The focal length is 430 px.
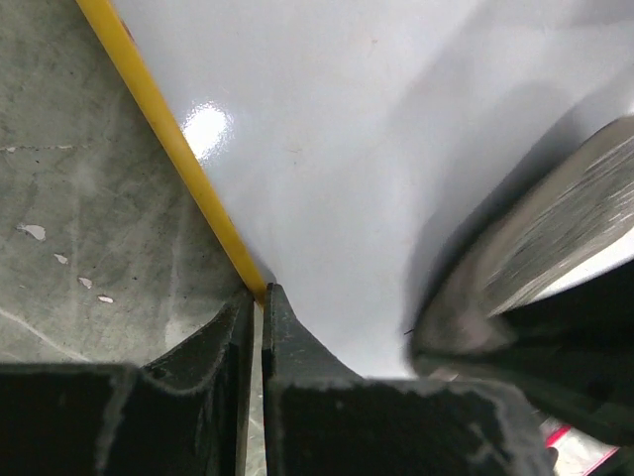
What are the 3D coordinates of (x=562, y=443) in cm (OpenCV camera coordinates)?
(26.6, 22.4, 48.7)

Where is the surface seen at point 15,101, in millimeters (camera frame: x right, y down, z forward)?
(-65, -30, 86)

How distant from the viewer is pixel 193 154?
11.1 cm

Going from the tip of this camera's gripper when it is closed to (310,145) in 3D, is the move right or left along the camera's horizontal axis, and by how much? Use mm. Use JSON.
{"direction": "right", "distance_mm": 18}

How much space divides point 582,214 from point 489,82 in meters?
0.061

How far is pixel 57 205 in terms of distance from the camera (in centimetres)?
10.2

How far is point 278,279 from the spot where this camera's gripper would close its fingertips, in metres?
0.009

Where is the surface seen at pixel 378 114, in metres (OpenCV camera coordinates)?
(0.019, -0.038, 0.136)

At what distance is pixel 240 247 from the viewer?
0.134 metres

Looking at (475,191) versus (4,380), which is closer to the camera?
(4,380)

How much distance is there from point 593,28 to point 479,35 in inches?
2.07

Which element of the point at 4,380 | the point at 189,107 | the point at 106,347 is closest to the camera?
the point at 4,380

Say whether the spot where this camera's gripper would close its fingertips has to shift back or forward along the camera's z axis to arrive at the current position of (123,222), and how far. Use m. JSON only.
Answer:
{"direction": "back", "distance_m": 0.035}

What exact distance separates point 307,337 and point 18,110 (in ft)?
0.266

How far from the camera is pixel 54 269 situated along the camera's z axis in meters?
0.110

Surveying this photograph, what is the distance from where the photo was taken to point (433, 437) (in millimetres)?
32

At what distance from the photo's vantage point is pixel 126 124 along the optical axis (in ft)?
0.329

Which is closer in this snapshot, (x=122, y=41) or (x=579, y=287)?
(x=122, y=41)

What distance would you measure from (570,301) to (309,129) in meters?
0.106

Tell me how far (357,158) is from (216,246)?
53 mm

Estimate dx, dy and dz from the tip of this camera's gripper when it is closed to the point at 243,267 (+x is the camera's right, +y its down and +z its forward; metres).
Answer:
(-0.004, -0.009, -0.009)

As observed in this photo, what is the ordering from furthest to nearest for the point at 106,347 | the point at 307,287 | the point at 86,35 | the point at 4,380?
the point at 307,287
the point at 106,347
the point at 86,35
the point at 4,380

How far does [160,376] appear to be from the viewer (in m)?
0.069

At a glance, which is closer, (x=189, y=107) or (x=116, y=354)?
(x=189, y=107)

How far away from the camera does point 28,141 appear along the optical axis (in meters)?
0.091

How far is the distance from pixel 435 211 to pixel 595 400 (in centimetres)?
8.0

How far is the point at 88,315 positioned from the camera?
0.403ft
